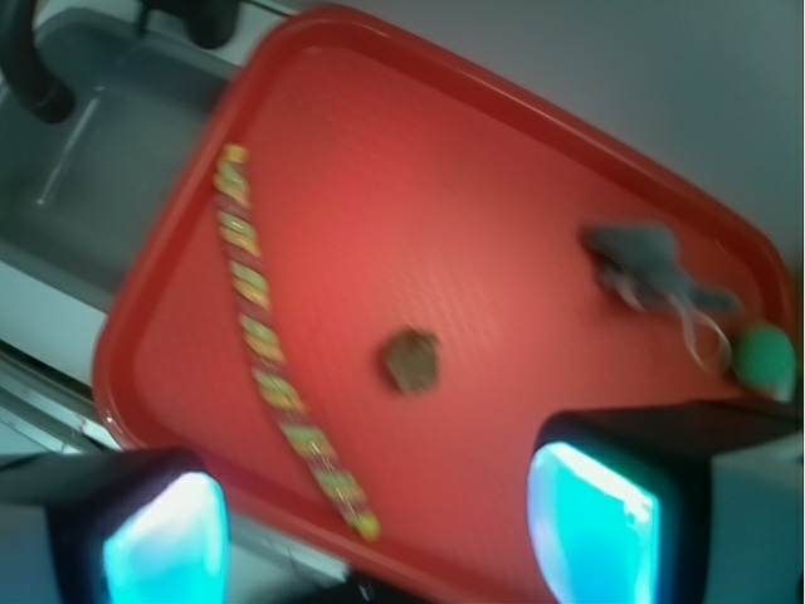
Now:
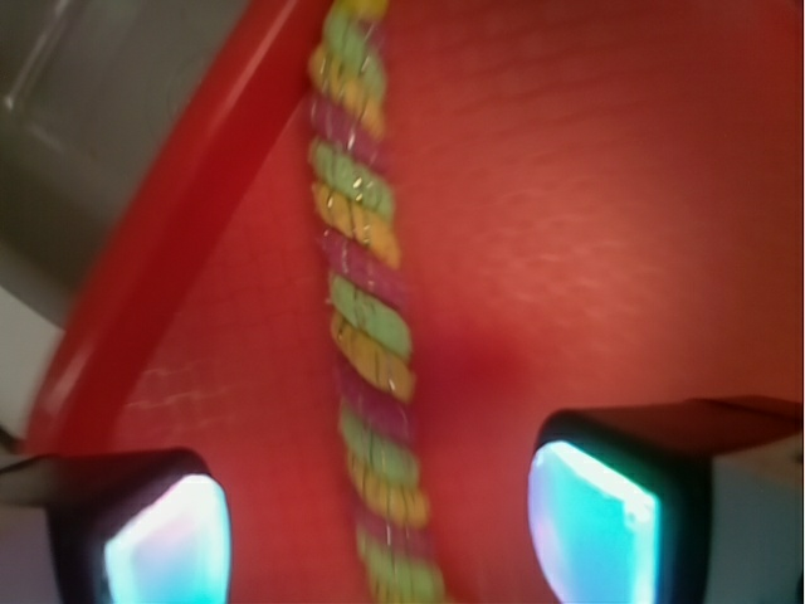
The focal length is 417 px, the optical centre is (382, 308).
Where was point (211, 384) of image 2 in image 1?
[183, 320]
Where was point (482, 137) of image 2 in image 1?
[290, 205]
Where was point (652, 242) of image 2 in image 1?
[365, 237]
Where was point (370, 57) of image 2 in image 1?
[241, 178]
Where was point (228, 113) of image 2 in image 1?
[186, 204]
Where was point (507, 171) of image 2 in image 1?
[302, 217]
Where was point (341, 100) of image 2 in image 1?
[231, 196]
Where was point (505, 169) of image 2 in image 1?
[301, 216]
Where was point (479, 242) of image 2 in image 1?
[294, 245]
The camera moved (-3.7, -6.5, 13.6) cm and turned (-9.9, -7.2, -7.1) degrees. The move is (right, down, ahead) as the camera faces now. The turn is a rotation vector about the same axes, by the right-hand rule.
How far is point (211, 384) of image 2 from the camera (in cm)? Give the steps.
Match in image 1: (183, 320)
Lens distortion: small
With the camera's turn undone = (183, 320) rotated by (9.9, 7.2, 7.1) degrees = (246, 228)
Disparity in y = 228 - 384 = -156 px
Pixels from centre = 228 - 308 = -80 px
Depth = (focal length * move down - pixels from centre * move ahead) / disparity = (417 * (-6.5) - (-80) * 13.6) / (-156) = (-2710.5 - (-1088)) / (-156) = -1622.5 / (-156) = 10.4 cm
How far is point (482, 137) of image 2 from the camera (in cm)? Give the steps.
Match in image 1: (290, 205)
Lens distortion: small
With the camera's turn undone = (290, 205) rotated by (9.9, 7.2, 7.1) degrees = (358, 119)
Disparity in x = 358 - 482 = -124 px
Pixels from centre = 358 - 382 = -24 px
Depth = (focal length * move right - pixels from centre * move ahead) / disparity = (417 * (-3.7) - (-24) * 13.6) / (-124) = (-1542.9 - (-326.4)) / (-124) = -1216.5 / (-124) = 9.8 cm
